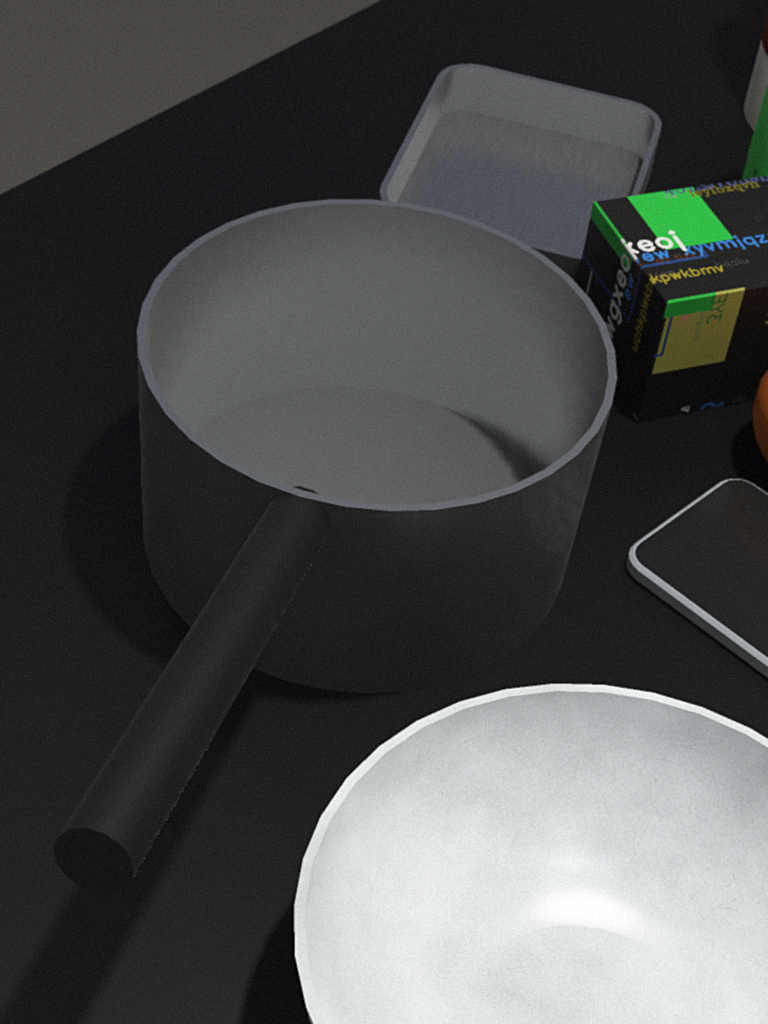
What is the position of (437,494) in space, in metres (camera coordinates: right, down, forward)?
(0.021, -0.007, 0.747)

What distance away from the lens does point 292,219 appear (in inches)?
28.45

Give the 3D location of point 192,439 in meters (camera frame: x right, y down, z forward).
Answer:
(-0.063, -0.024, 0.623)

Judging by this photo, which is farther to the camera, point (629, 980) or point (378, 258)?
point (378, 258)

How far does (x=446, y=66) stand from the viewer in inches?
38.58

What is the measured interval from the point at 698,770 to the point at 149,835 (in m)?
0.209

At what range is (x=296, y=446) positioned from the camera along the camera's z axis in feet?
2.490

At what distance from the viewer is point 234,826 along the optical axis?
631 mm

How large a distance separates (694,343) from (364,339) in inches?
5.31

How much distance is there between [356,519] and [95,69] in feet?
6.560

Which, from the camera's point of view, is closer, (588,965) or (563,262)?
(588,965)

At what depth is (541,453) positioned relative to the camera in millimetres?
752

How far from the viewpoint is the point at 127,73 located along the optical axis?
8.162 ft

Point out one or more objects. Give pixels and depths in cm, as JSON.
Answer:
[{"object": "pot", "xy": [351, 409], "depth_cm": 77.8}]

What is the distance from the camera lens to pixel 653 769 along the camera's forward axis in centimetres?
62.1

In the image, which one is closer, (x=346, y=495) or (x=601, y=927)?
(x=601, y=927)

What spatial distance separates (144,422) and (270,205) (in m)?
0.246

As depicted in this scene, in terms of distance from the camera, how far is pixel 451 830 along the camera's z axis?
61.1cm
